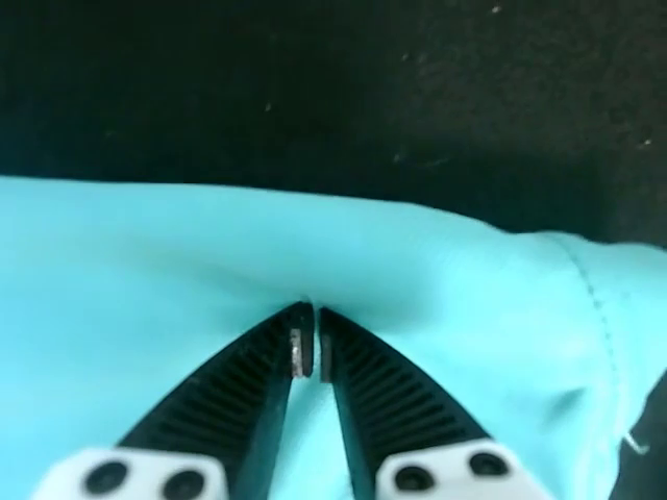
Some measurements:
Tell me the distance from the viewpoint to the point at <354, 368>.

0.106 meters.

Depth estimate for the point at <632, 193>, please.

0.123 meters.

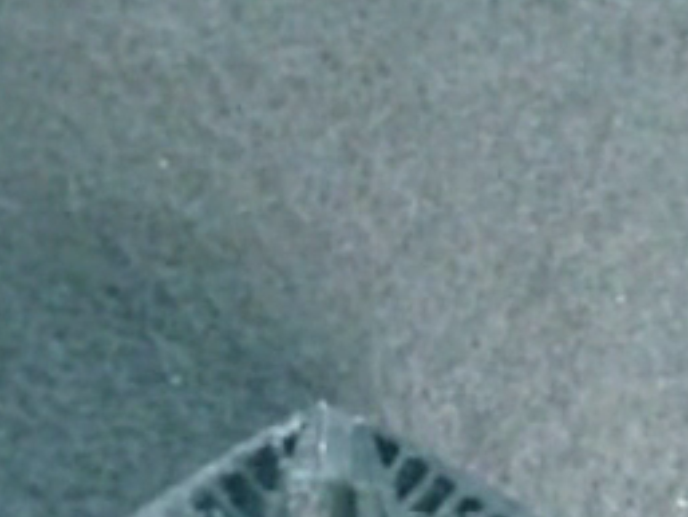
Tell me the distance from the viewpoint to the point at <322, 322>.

0.142 meters.

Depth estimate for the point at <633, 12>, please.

0.149 meters.

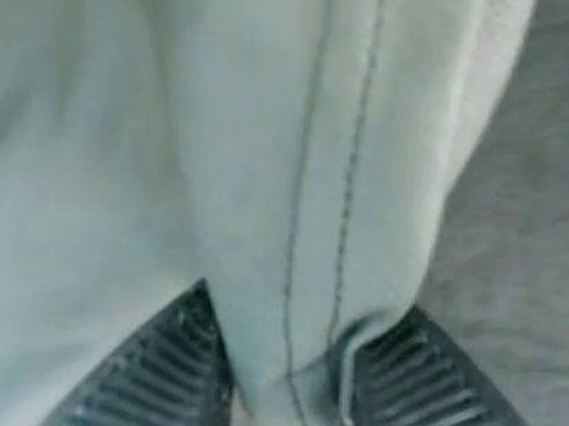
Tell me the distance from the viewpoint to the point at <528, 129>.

0.153 meters.

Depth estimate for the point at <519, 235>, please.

0.163 meters.

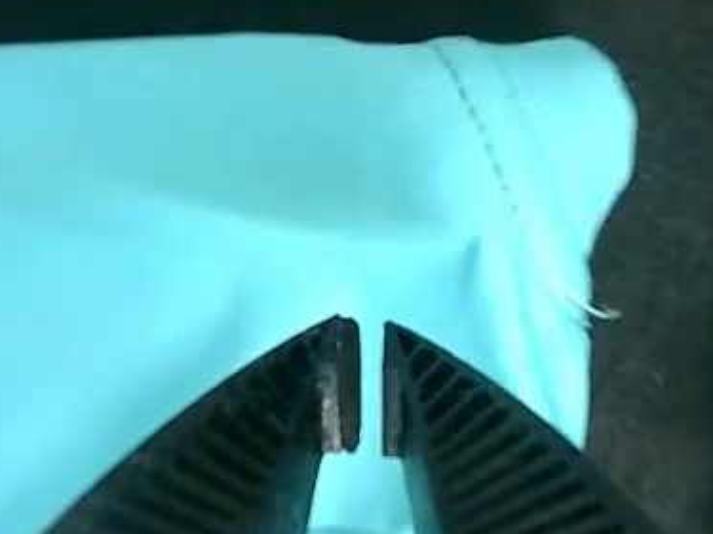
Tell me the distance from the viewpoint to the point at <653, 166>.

0.164 meters.

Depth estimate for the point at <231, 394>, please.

0.113 meters.

